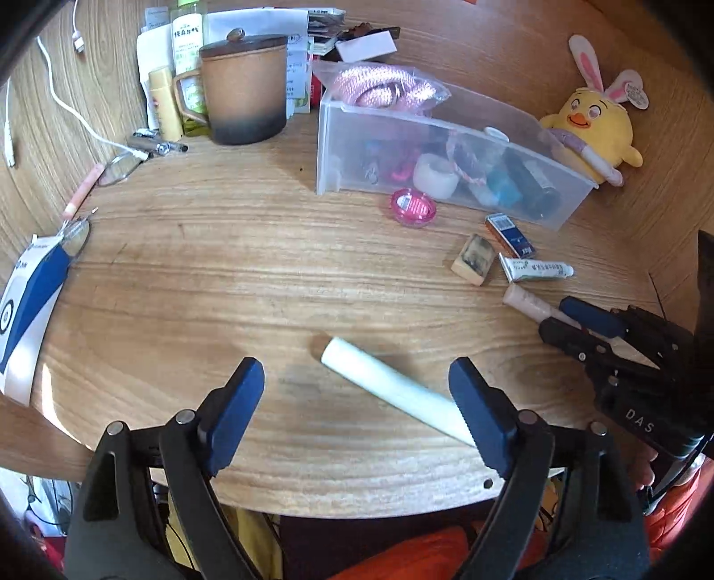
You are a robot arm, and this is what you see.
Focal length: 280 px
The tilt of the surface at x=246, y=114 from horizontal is 89 degrees.
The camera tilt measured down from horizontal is 57 degrees.
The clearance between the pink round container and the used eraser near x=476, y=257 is 1.2 in.
